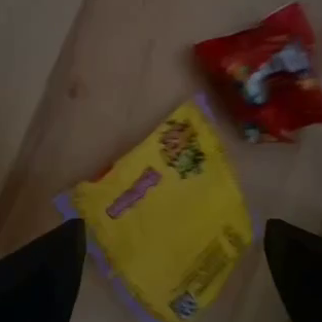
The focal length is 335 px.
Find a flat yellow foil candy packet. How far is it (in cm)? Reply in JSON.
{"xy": [165, 233], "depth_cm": 13.1}
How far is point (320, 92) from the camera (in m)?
0.154
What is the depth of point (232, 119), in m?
0.162
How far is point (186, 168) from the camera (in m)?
0.134
